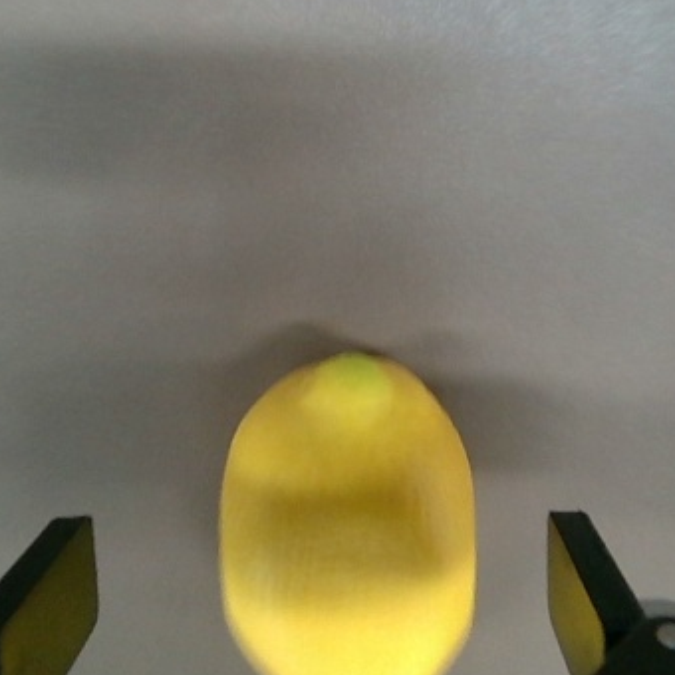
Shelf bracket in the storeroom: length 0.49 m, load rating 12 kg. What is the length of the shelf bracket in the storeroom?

The shelf bracket is 0.49 m long.

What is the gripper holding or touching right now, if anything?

It isn't holding anything, as there is a gap between each jaw and the nearest object.

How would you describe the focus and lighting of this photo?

Slightly blurry, with soft shadows

What is the lateral distance, with direction, from the gripper tips to the lemon @ (346, 535) in cm? Tell me briefly.

Just about 0.5 cm right.

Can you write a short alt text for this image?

A yellow lemon with a greenish tip lies on a plain grey surface between two gripper jaws.

